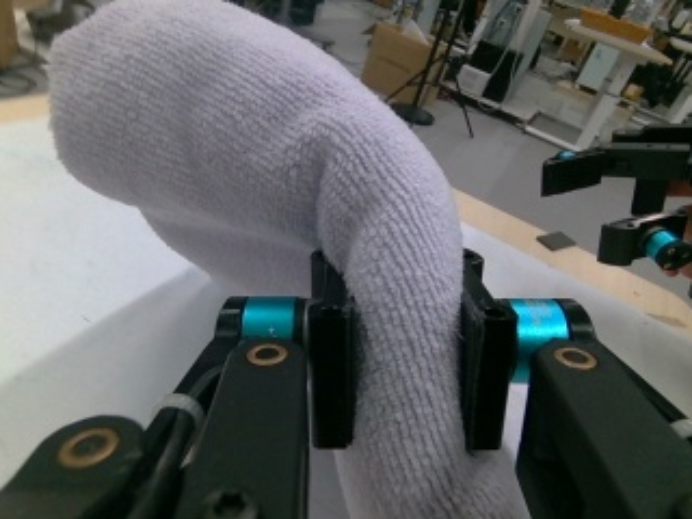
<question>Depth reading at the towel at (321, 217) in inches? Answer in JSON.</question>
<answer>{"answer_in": 3.5}</answer>
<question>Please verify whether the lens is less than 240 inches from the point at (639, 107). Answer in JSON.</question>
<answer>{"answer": true}</answer>
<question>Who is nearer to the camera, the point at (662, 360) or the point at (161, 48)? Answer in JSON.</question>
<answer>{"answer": "point at (161, 48)"}</answer>
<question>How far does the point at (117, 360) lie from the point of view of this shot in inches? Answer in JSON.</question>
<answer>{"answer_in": 8.1}</answer>
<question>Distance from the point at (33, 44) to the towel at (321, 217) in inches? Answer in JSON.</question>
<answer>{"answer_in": 100.8}</answer>
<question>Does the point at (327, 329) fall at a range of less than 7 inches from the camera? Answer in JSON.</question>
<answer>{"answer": true}</answer>
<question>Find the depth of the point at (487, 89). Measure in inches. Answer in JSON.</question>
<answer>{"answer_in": 124.1}</answer>
